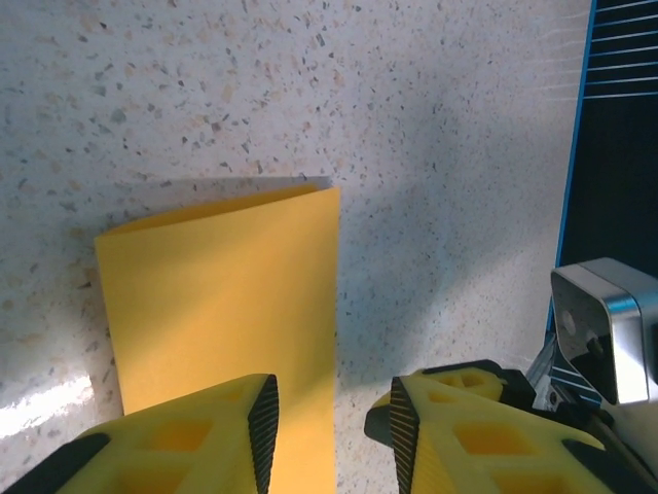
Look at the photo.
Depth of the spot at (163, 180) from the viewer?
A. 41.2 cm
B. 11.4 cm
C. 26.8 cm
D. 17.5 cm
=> B
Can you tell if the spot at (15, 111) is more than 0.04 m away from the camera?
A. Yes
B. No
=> A
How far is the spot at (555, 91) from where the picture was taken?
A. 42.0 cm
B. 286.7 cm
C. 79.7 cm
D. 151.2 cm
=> A
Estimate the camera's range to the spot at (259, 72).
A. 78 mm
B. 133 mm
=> B
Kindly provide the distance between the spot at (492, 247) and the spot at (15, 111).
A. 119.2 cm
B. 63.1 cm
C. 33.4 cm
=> C
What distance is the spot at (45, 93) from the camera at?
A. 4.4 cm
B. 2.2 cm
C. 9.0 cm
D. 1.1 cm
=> C
